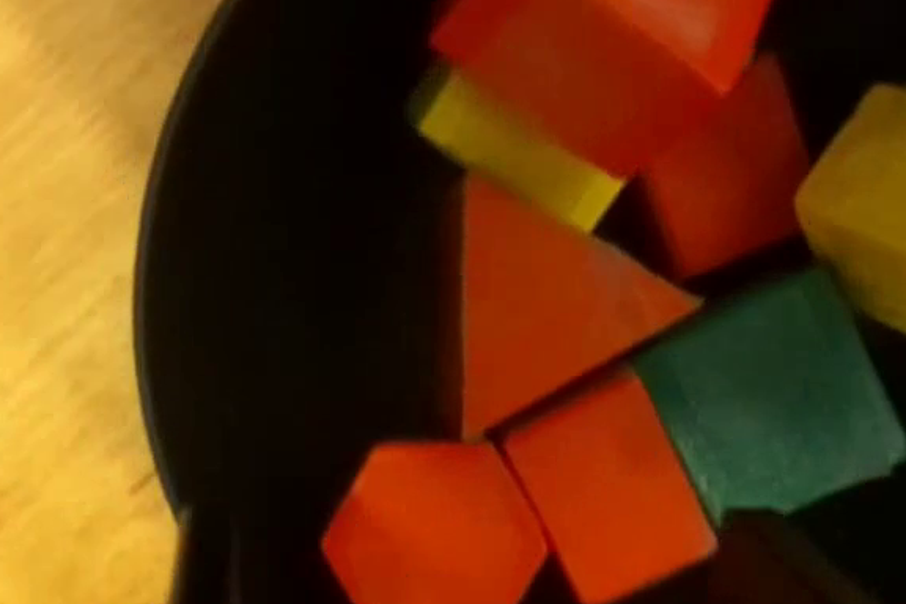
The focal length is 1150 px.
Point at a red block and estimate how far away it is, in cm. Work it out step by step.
Pixel: (724, 178)
Edge pixels: (646, 196), (801, 140)
Size in pixels = sqrt((801 - 646)**2 + (196 - 140)**2) = 165 px
Physical size ~ 2.9 cm
Distance = focal length * physical size / size in pixels = 1150 * 2.9 / 165 = 20.2 cm
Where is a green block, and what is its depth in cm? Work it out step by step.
Pixel: (758, 375)
Edge pixels: (725, 300), (814, 501)
Size in pixels = sqrt((814 - 725)**2 + (501 - 300)**2) = 220 px
Physical size ~ 4.1 cm
Distance = focal length * physical size / size in pixels = 1150 * 4.1 / 220 = 21.4 cm
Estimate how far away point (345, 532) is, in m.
0.20
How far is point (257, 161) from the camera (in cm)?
20.0
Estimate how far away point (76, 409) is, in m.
0.26
